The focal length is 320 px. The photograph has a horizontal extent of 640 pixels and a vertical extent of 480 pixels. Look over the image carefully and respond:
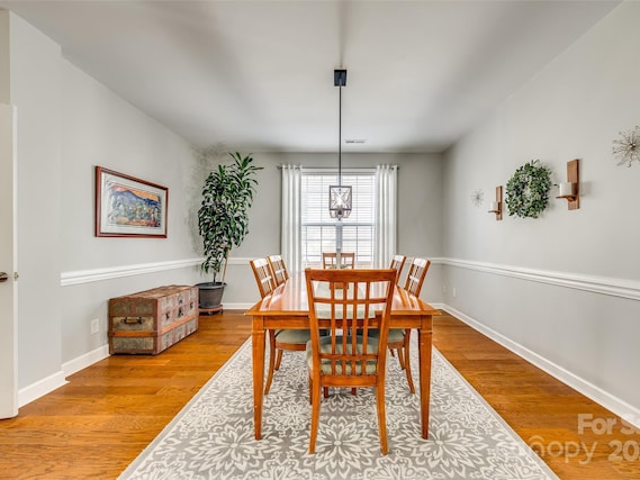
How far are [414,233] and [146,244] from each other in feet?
12.7

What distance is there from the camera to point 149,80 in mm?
3047

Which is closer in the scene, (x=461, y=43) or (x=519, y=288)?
(x=461, y=43)

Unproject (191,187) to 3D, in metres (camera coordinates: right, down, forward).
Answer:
(-1.94, -0.81, 5.02)

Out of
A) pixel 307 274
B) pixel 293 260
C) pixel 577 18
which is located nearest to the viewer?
pixel 307 274

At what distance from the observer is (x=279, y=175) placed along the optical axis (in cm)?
539

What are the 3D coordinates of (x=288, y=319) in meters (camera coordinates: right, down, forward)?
(-0.17, 0.44, 1.79)

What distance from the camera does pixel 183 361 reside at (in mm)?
3059

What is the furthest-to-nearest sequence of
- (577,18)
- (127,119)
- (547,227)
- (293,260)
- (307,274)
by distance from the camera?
(293,260), (127,119), (547,227), (577,18), (307,274)

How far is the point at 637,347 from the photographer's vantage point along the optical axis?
187 cm

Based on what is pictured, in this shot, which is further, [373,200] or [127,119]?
[373,200]

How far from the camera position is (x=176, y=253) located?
4.56 meters

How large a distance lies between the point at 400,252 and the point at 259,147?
286cm

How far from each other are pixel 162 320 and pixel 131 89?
230 centimetres

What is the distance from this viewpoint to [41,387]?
95.0 inches

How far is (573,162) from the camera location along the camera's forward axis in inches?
93.0

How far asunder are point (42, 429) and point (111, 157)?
2.40 m

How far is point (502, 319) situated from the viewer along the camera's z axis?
338 cm

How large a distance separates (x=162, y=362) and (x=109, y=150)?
7.00 ft

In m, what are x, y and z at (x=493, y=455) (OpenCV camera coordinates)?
(0.90, 1.12, 1.64)

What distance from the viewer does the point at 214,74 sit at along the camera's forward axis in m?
2.90

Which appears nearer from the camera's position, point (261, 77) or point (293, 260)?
point (261, 77)

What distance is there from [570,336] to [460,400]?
1.05 metres
